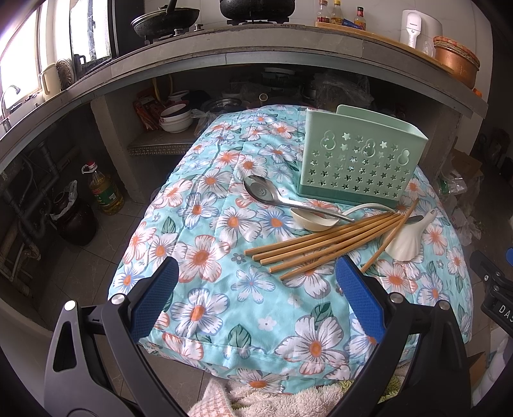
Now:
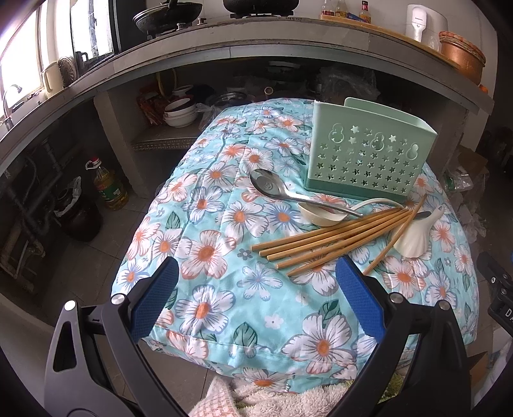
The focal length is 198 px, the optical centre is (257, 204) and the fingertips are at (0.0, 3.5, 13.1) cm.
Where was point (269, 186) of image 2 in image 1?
[263, 192]
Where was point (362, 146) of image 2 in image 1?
[353, 153]
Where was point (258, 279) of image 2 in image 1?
[252, 282]
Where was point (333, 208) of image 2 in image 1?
[325, 214]
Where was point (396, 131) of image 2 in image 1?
[387, 138]
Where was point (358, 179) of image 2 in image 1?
[350, 185]
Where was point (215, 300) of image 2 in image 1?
[210, 302]
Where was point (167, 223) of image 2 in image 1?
[163, 227]
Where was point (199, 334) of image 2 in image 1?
[195, 335]
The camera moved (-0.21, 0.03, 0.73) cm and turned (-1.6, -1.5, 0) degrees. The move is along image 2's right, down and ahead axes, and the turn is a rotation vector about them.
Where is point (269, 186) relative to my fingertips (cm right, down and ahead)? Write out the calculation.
Same point in image 1: (263, 192)
Lens distortion: small
With the camera's turn undone = (263, 192) rotated by (1.6, 1.5, 0) degrees = (268, 186)
Shift in x = 268 - 269 = -1 px, too small to triangulate
Depth ≈ 30.8 cm
Right of the camera = (x - centre x) × depth / focal length = (269 - 257) × 30.8 / 198 = 1.9 cm
Down from the camera = (y - centre y) × depth / focal length = (186 - 204) × 30.8 / 198 = -2.8 cm
Offset = (right, down, depth) - fingertips = (1.9, -2.8, 30.8) - (0.0, 3.5, 13.1) = (1.9, -6.3, 17.7) cm
Between the fingers? no
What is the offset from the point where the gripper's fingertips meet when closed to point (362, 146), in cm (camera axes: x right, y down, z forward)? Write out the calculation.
Same point in image 1: (353, 153)
Lens distortion: too large to triangulate
Depth ≈ 23.5 cm
Right of the camera ≈ 14.3 cm
Down from the camera ≈ -7.9 cm
Offset = (right, down, depth) - fingertips = (14.3, -7.9, 23.5) - (0.0, 3.5, 13.1) = (14.3, -11.4, 10.4) cm
Between the fingers? no
